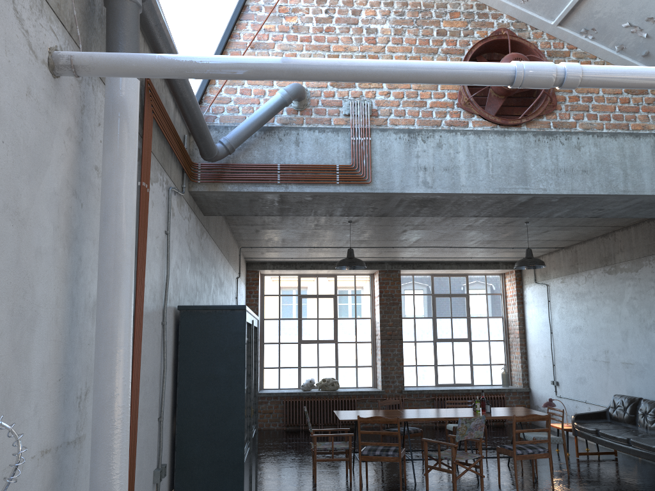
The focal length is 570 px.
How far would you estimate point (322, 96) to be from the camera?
19.1ft

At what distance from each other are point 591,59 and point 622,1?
2.74 ft

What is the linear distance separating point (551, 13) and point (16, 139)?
5545 millimetres

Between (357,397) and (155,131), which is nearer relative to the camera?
(155,131)

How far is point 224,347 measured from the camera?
470cm

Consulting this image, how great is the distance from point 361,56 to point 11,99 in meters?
4.49

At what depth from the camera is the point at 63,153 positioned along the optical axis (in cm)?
238

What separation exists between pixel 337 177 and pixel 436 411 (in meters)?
4.90

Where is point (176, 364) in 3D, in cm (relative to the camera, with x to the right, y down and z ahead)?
(-129, 102, 485)

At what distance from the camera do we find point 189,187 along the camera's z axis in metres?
5.44

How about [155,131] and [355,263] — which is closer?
[155,131]

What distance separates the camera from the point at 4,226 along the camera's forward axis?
188 cm

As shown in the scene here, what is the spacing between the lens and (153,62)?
7.44 feet

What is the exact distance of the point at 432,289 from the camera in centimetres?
1473

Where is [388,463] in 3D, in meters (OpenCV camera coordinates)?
(1.01, 3.59, 9.34)

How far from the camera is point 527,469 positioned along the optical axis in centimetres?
876

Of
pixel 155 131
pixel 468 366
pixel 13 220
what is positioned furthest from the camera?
pixel 468 366

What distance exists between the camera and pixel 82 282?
2.60 meters

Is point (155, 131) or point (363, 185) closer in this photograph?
point (155, 131)

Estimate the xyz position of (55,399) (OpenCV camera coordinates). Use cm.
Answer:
(-110, 62, 229)

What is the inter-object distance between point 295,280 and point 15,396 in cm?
1257

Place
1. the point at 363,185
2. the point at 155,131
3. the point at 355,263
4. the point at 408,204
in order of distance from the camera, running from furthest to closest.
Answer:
1. the point at 355,263
2. the point at 408,204
3. the point at 363,185
4. the point at 155,131

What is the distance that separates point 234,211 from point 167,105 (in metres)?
1.98
